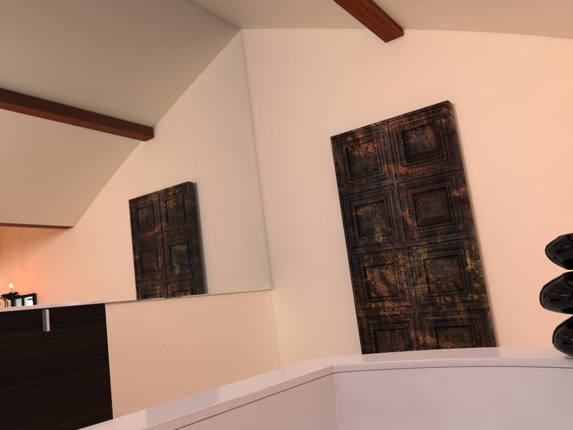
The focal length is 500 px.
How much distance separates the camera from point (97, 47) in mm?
2260

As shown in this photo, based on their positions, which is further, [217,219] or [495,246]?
[217,219]

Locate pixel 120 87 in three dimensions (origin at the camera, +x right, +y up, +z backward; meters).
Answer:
(-0.78, 0.69, -2.31)

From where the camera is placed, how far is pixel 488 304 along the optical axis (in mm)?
2189

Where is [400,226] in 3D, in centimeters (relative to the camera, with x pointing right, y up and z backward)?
(55, 4, -240)

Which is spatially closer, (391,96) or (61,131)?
(61,131)

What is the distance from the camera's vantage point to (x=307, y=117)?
2.85 meters

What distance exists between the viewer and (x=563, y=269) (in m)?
2.04

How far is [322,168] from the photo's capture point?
2.77m

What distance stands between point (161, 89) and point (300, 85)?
2.69ft

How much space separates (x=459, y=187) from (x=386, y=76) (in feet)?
2.43

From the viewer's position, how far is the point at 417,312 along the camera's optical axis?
234 cm

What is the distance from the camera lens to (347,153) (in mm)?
2621

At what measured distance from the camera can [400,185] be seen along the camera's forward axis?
2429mm

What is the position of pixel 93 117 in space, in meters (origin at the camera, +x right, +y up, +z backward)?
(-0.84, 0.51, -2.16)

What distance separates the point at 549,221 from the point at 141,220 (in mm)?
1767

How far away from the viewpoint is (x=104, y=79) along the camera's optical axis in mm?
2254

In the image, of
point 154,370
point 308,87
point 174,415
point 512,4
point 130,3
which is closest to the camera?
point 174,415

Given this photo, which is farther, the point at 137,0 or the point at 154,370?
the point at 137,0

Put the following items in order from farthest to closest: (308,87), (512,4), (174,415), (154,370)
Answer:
(308,87) → (154,370) → (512,4) → (174,415)

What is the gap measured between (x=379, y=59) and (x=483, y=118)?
2.19 ft

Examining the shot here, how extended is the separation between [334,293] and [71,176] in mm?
1428

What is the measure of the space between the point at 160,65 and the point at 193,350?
1.45 metres
